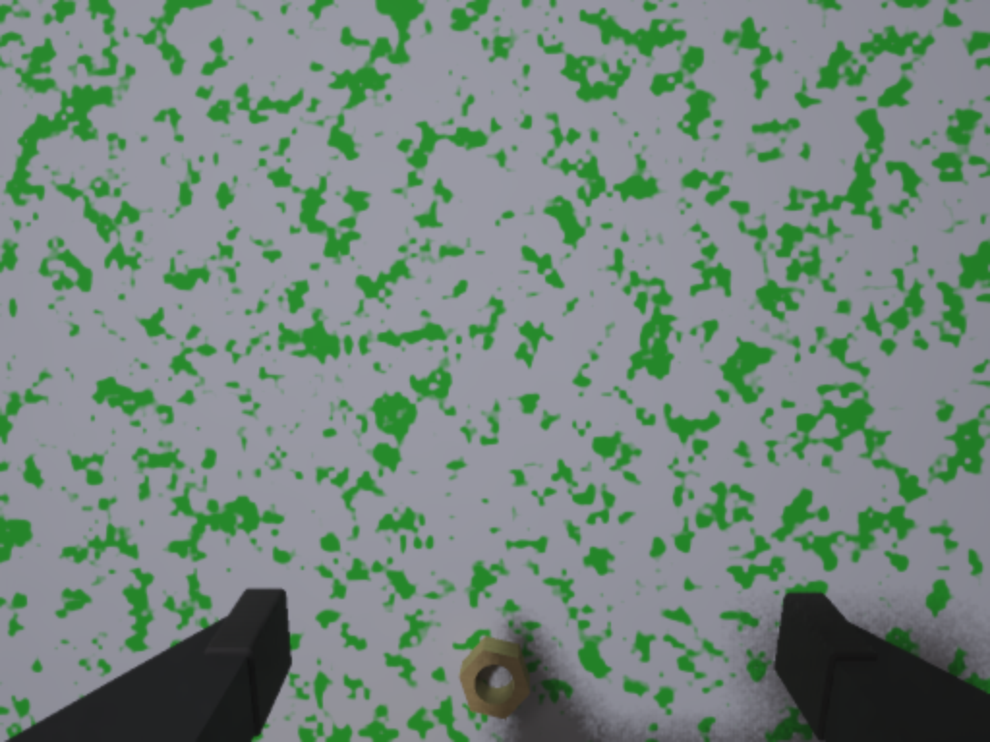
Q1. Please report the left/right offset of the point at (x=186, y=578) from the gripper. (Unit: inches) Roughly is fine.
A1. 4in to the left

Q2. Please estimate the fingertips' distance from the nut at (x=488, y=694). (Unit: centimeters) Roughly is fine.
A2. 10cm

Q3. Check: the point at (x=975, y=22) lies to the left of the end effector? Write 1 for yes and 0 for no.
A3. 0

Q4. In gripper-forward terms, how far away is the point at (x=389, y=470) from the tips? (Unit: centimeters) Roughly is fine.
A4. 9cm

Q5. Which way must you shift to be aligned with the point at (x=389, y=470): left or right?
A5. Left

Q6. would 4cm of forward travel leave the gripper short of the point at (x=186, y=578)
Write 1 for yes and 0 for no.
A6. 1

